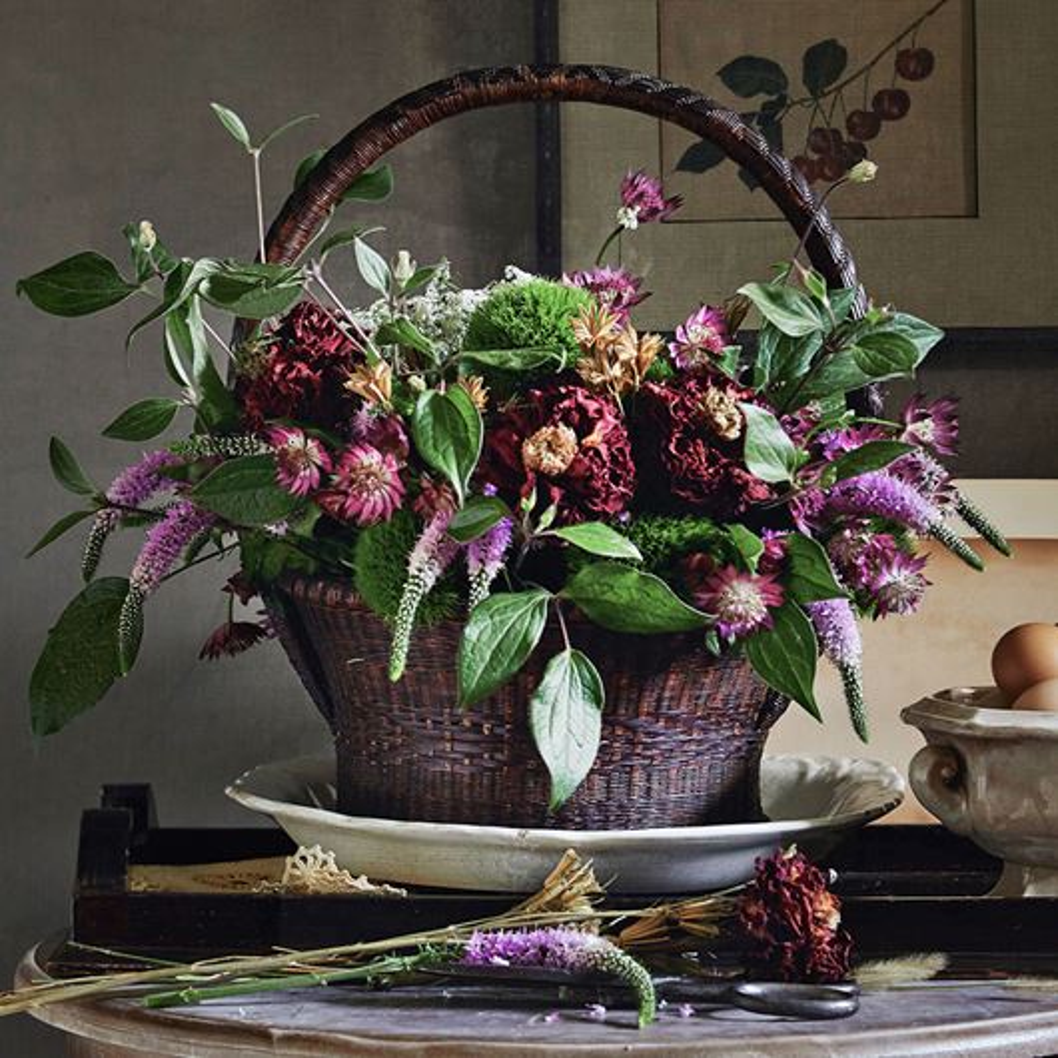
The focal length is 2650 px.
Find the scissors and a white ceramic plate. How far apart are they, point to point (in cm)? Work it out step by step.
Scissors: at (695, 989), depth ≈ 131.6 cm
White ceramic plate: at (615, 853), depth ≈ 139.8 cm
Difference in the image plane ≈ 6.8 cm
Depth difference = 139.8 − 131.6 = 8.2 cm
Distance = √(difference in the image plane² + depth difference²) = √(6.8² + 8.2²) = 10.7 cm
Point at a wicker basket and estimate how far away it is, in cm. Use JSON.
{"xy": [645, 677], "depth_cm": 141.0}
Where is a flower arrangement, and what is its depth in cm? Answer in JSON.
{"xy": [514, 466], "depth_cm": 136.2}
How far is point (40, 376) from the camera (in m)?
2.022
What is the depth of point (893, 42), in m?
2.076
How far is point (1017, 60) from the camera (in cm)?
207.9
